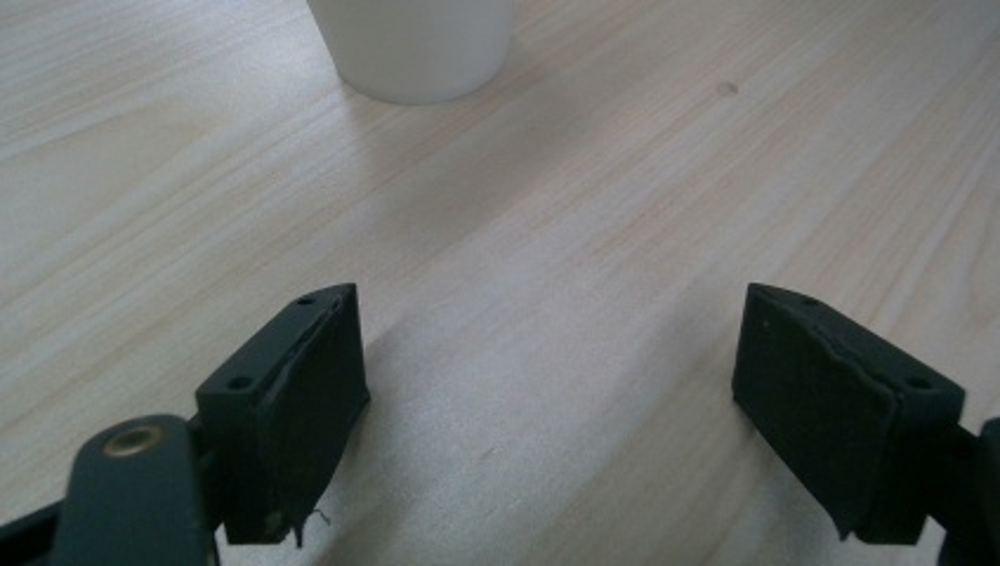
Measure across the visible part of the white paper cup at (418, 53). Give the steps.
Physical span ≈ 4.9 cm
Endpoints: (331, 53), (505, 53)
Span in the image = 505 - 331 = 174 px
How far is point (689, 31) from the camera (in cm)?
16.3
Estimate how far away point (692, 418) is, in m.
0.104
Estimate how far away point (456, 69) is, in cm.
13.8
